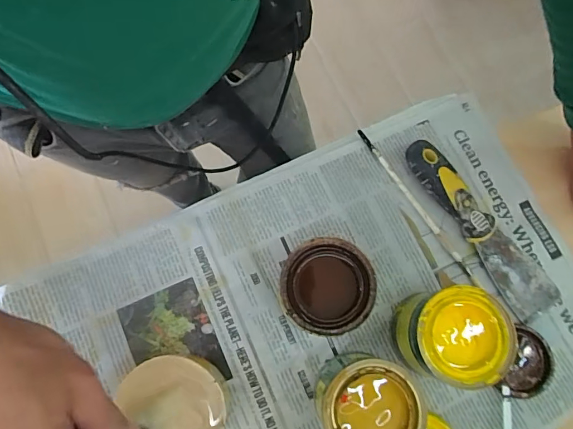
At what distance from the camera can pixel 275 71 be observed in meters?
0.560

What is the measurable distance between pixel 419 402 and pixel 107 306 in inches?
10.61

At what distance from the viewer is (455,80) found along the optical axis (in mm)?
1389

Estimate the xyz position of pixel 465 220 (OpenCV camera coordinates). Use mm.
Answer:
(165, 5, 385)

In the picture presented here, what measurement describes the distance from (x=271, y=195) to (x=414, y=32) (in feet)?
4.269

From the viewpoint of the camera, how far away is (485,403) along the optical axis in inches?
13.96

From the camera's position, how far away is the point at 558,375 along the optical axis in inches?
14.13

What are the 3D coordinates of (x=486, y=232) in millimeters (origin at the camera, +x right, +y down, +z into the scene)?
(183, 16, 381)

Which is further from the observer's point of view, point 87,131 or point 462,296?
point 87,131

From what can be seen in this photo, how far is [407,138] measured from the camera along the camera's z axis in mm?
423

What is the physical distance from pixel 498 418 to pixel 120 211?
113.4 centimetres

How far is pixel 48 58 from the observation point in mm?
266

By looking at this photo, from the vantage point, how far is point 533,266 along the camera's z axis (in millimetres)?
384

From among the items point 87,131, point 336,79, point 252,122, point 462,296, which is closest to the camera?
point 462,296

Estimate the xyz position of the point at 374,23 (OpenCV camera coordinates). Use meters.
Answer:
(0.304, -0.661, 1.461)

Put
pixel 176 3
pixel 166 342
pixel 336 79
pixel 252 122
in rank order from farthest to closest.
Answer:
1. pixel 336 79
2. pixel 252 122
3. pixel 166 342
4. pixel 176 3

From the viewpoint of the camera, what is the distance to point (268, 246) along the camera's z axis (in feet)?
1.288

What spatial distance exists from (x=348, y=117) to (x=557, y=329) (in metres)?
1.084

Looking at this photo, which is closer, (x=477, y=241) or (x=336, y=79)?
(x=477, y=241)

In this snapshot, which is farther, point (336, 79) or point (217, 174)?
point (336, 79)

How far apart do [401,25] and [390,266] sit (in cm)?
131.7

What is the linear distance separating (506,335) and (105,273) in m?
0.336

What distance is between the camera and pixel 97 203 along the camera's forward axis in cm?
124.7
